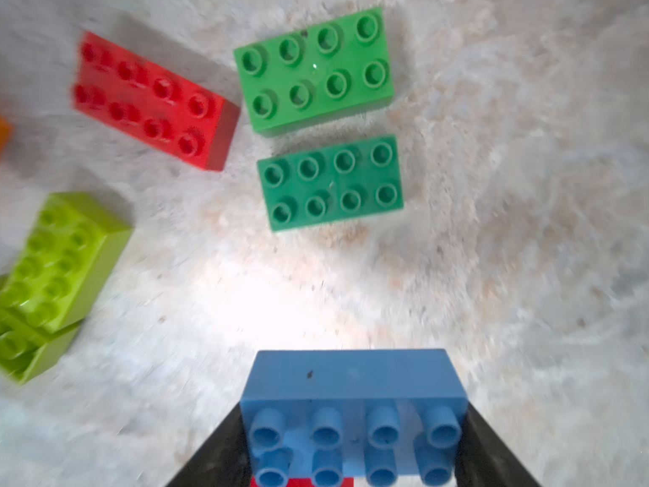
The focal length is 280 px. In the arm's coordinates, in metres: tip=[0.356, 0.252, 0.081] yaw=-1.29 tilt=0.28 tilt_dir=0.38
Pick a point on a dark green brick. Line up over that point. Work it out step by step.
Dark green brick: at (331, 183)
Going straight down, the gripper lands at: (350, 409)
Offset right in the picture ≈ -0.012 m
Offset up in the picture ≈ 0.070 m
Picture right, in the arm's axes = (cos(yaw), sin(yaw)) = (cos(-1.29), sin(-1.29)) = (0.277, -0.961)
Picture up, in the arm's axes = (-sin(yaw), cos(yaw)) = (0.961, 0.277)
Move = offset right × picture right + offset up × picture up = -0.012 × (0.277, -0.961) + 0.070 × (0.961, 0.277) = (0.064, 0.031) m
Target = tip + move = (0.356, 0.252) + (0.064, 0.031) = (0.420, 0.283) m
Length of the move = √(0.064² + 0.031²) = 0.071 m
Lined up already (within 0.02 m)? 0.071 ≥ 0.02, so no
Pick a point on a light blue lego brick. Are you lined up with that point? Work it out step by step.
Light blue lego brick: at (350, 414)
Going straight down, the gripper lands at: (350, 409)
Offset right in the picture ≈ 0.000 m
Offset up in the picture ≈ 0.010 m
Picture right, in the arm's axes = (cos(yaw), sin(yaw)) = (cos(-1.29), sin(-1.29)) = (0.277, -0.961)
Picture up, in the arm's axes = (-sin(yaw), cos(yaw)) = (0.961, 0.277)
Move = offset right × picture right + offset up × picture up = 0.000 × (0.277, -0.961) + 0.010 × (0.961, 0.277) = (0.010, 0.003) m
Target = tip + move = (0.356, 0.252) + (0.010, 0.003) = (0.366, 0.255) m
Length of the move = √(0.010² + 0.003²) = 0.010 m
Lined up (within 0.02 m)? 0.010 < 0.02, so yes
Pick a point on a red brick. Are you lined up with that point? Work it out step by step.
Red brick: at (151, 102)
Going straight down, the gripper lands at: (350, 409)
Offset right in the picture ≈ -0.101 m
Offset up in the picture ≈ 0.106 m
Picture right, in the arm's axes = (cos(yaw), sin(yaw)) = (cos(-1.29), sin(-1.29)) = (0.277, -0.961)
Picture up, in the arm's axes = (-sin(yaw), cos(yaw)) = (0.961, 0.277)
Move = offset right × picture right + offset up × picture up = -0.101 × (0.277, -0.961) + 0.106 × (0.961, 0.277) = (0.074, 0.126) m
Target = tip + move = (0.356, 0.252) + (0.074, 0.126) = (0.430, 0.378) m
Length of the move = √(0.074² + 0.126²) = 0.146 m
Lined up (within 0.02 m)? 0.146 ≥ 0.02, so no
